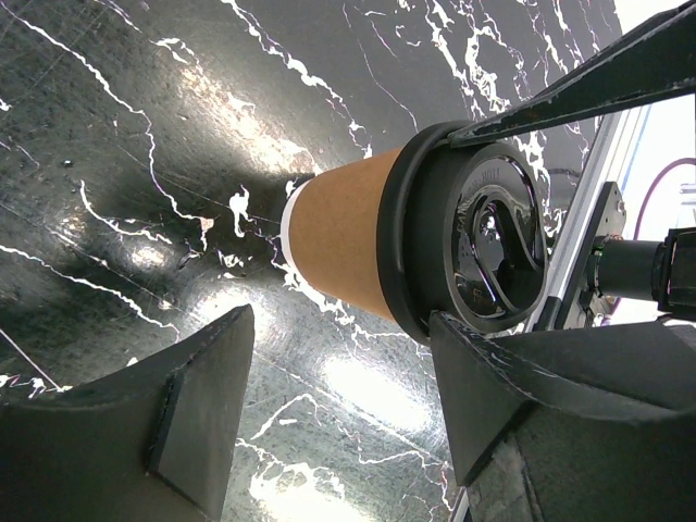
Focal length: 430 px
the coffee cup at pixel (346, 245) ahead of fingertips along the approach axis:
3 centimeters
